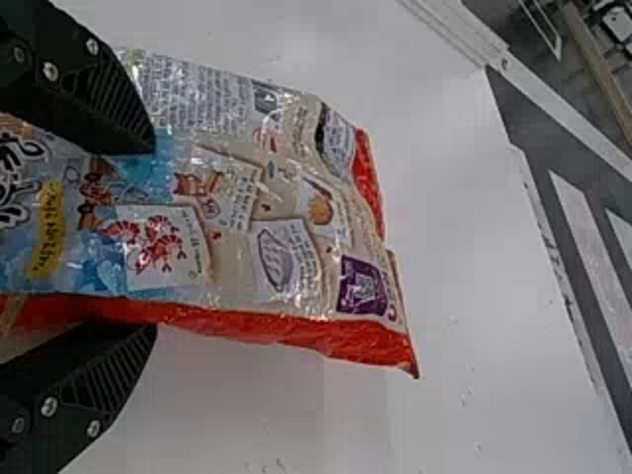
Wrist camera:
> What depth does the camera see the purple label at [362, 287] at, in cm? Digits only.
20.3
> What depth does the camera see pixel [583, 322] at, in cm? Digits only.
243.9
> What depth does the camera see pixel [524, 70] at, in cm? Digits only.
398.9
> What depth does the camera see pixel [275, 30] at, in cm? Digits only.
35.3
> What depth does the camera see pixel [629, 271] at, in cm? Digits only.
337.7
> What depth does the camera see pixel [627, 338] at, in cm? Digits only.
275.8
